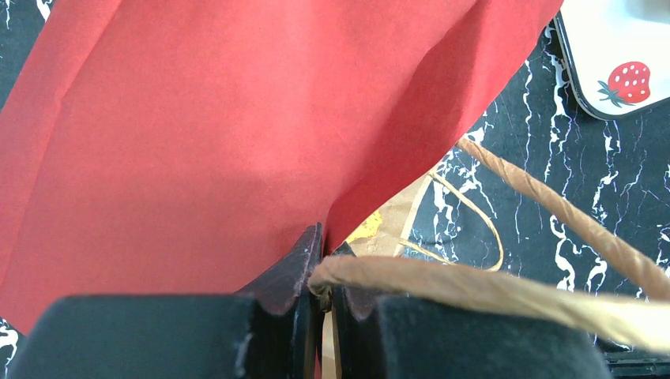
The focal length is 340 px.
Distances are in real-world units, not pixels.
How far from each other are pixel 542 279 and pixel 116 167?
415 mm

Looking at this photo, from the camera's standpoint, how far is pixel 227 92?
211mm

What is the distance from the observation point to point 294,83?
0.692 ft

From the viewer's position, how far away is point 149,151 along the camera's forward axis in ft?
0.700

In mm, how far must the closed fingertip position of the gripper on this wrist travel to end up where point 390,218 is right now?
203

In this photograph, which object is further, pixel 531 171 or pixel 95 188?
pixel 531 171

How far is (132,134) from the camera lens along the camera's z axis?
0.212m

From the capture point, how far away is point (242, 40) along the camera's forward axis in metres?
0.205

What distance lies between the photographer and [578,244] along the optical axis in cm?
37.2

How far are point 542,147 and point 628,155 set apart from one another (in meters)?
0.105

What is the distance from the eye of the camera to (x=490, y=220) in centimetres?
35.7

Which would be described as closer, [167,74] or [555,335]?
[555,335]

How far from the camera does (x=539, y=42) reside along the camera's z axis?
0.350 meters

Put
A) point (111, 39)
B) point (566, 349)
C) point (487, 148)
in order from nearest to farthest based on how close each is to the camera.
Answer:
point (566, 349) → point (111, 39) → point (487, 148)

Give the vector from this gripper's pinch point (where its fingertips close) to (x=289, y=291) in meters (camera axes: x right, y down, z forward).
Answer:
(-0.007, 0.004, -0.070)

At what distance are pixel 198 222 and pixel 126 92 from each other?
3.62 inches

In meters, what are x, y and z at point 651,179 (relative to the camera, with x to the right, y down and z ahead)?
(0.360, -0.015, 0.377)

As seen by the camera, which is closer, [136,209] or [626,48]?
[136,209]

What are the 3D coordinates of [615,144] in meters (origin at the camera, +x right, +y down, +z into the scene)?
(0.314, -0.053, 0.369)

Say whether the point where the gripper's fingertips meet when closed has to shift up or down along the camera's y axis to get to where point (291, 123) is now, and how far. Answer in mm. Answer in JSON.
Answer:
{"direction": "up", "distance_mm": 62}

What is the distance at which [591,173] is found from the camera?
1.206ft

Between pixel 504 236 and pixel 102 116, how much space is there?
37.3 centimetres

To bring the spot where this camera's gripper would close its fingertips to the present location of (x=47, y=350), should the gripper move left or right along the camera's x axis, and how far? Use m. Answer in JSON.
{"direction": "left", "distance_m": 0.024}

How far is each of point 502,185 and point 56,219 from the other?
0.383m

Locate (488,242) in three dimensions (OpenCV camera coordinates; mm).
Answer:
(169, 53, 360)

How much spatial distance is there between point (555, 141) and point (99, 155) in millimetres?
414

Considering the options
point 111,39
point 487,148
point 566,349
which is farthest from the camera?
point 487,148
